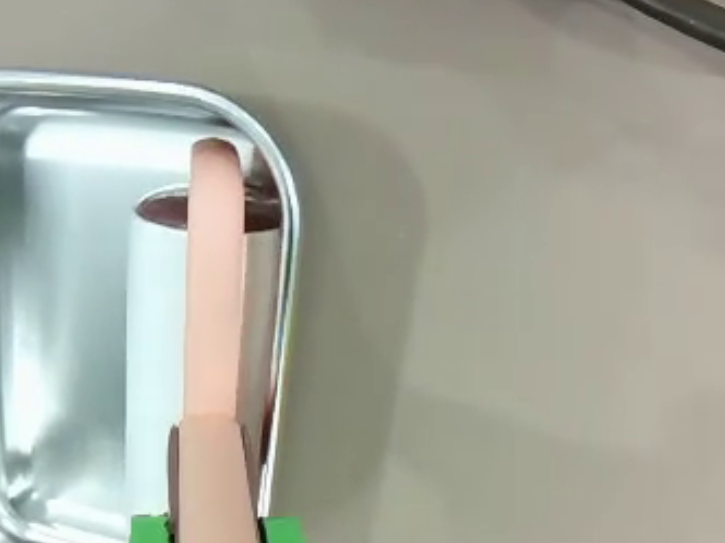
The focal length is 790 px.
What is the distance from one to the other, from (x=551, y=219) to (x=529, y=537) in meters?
0.105

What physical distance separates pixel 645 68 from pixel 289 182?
10.9 cm

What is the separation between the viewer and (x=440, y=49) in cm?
21.3

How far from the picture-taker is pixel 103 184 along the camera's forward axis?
23.2cm

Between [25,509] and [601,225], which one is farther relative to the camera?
[25,509]

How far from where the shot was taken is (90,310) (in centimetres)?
24.4

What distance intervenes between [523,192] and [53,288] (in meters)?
0.149

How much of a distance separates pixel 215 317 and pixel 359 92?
0.088 metres

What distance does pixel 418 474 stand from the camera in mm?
247

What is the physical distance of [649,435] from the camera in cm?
23.4

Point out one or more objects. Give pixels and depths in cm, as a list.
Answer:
- table (588, 384): 23.2 cm
- pink-handled roller (215, 339): 16.1 cm

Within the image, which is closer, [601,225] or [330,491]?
[601,225]

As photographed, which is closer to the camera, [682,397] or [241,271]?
[241,271]

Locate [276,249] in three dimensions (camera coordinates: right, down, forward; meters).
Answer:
(-0.020, -0.005, 0.180)

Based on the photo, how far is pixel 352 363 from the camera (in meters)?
0.240

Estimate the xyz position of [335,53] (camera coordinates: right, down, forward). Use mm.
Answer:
(-6, -61, 217)

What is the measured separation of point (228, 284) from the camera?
0.165m

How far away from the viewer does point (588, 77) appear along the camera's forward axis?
0.690 feet
